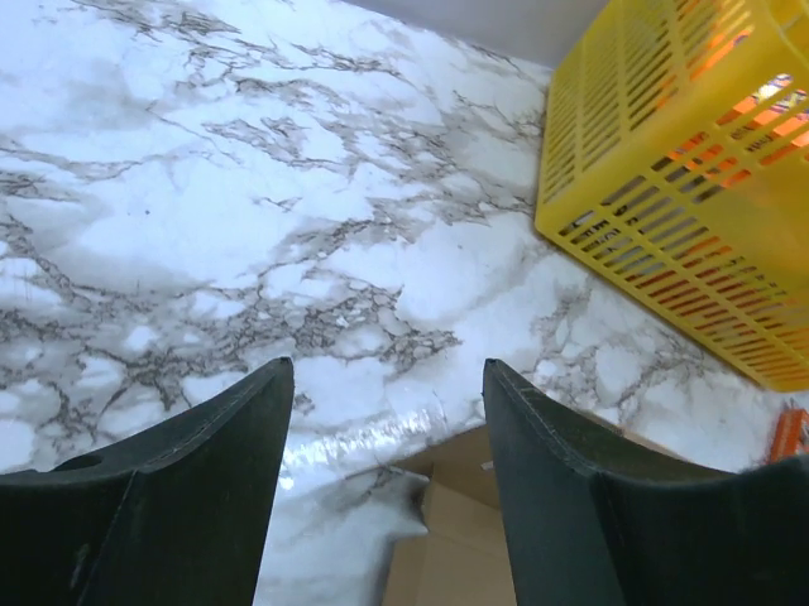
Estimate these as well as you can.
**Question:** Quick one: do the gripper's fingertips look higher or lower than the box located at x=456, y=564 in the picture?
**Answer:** higher

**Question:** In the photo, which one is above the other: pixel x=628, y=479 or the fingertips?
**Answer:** the fingertips

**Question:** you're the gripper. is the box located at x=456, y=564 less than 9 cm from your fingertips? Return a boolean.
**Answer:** false

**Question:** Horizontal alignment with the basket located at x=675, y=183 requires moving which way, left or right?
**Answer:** right

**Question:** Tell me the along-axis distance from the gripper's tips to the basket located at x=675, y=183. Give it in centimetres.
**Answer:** 21.5

